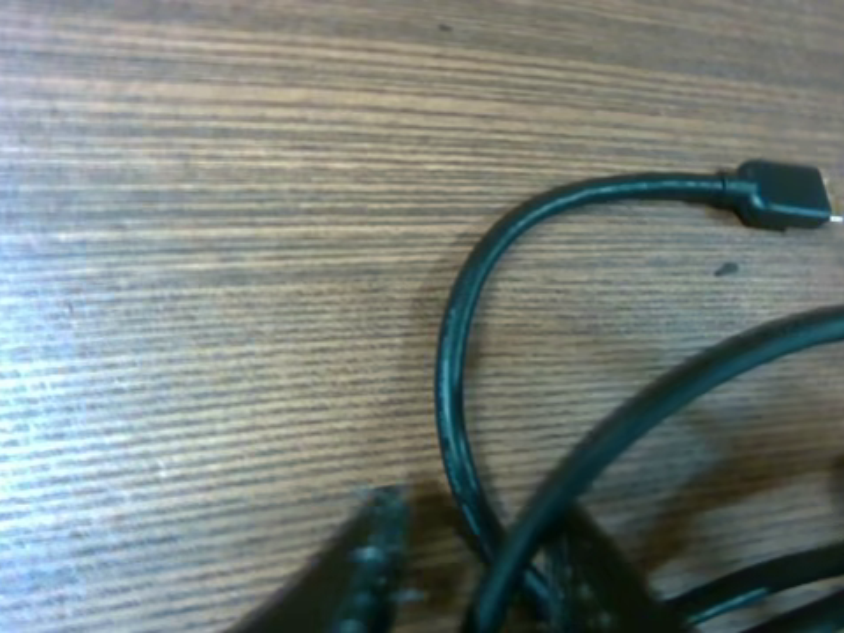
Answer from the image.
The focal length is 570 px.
1. Check whether the width of the plug is under 2.8 centimeters. Reply YES or NO.
YES
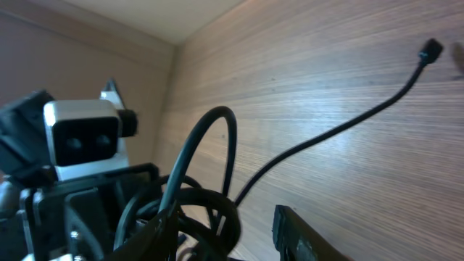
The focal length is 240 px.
2. Check whether the width of the black plug is under 3 centimeters. Reply YES or NO.
YES
